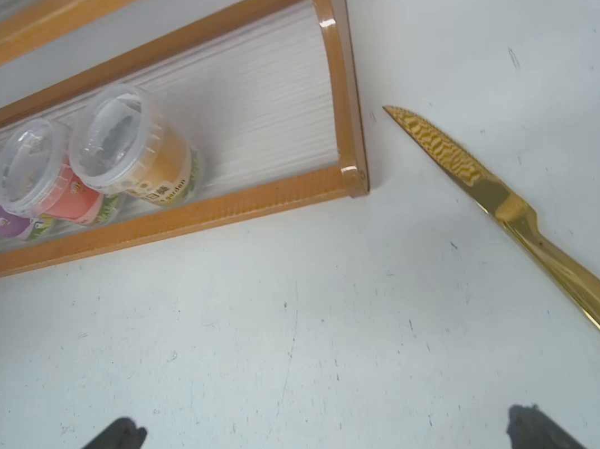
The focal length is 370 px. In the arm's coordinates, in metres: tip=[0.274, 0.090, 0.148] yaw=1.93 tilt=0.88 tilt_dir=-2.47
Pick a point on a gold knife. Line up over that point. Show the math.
Gold knife: pixel (539, 241)
Going straight down, the gripper lands at: (382, 390)
Offset right in the image ≈ 0.093 m
Offset up in the image ≈ 0.074 m
Image right, in the arm's axes = (cos(yaw), sin(yaw)) = (cos(1.93), sin(1.93)) = (-0.352, 0.936)
Image up, in the arm's axes = (-sin(yaw), cos(yaw)) = (-0.936, -0.352)
Move = offset right · image right + offset up · image up = 0.093 · (-0.352, 0.936) + 0.074 · (-0.936, -0.352) = (-0.102, 0.061) m
Goal = tip + move = (0.274, 0.090) + (-0.102, 0.061) = (0.172, 0.151) m
Length of the move = √((-0.102)² + 0.061²) = 0.119 m
Already lined up (within 0.02 m)? 0.119 ≥ 0.02, so no
